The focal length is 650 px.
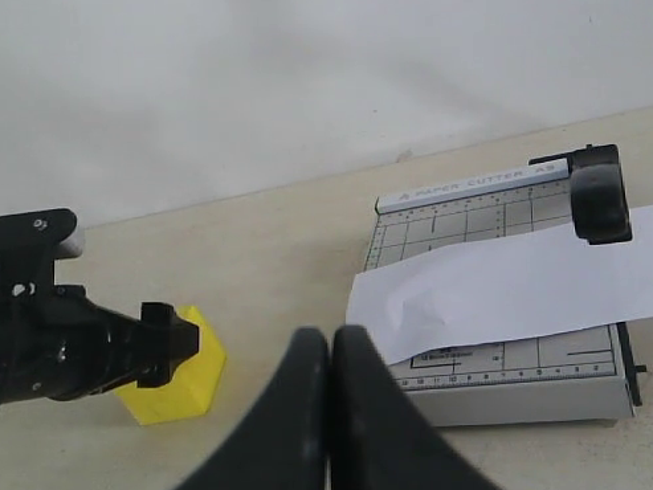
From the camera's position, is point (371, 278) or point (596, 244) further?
point (371, 278)

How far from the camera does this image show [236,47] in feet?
2.258

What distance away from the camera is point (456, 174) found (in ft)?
2.156

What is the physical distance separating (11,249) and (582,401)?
1.094 ft

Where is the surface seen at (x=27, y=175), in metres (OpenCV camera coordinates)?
(-0.408, -0.096, 0.897)

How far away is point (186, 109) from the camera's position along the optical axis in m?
0.758

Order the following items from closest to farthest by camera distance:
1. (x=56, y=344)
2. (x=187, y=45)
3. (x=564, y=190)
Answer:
(x=56, y=344), (x=564, y=190), (x=187, y=45)

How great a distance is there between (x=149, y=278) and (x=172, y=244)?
61 millimetres

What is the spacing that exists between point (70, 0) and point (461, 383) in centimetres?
59.0

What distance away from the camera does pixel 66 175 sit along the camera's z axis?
2.880 feet

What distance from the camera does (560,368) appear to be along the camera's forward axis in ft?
1.209

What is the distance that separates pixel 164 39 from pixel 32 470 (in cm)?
43.9

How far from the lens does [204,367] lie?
524 mm

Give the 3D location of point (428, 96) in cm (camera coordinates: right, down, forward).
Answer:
(10.6, -15.5, 66.9)

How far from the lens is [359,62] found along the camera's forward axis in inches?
26.17

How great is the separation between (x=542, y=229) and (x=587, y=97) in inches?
8.97

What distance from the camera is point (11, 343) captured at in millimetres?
370

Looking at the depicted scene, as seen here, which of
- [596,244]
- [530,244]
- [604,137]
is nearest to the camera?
[596,244]

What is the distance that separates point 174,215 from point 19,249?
1.570 feet

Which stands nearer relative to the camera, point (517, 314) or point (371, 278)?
point (517, 314)

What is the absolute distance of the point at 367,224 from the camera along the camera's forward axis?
2.127 ft

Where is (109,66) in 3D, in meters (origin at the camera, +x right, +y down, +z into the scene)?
(-0.251, -0.206, 0.747)

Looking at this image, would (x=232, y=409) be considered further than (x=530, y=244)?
Yes
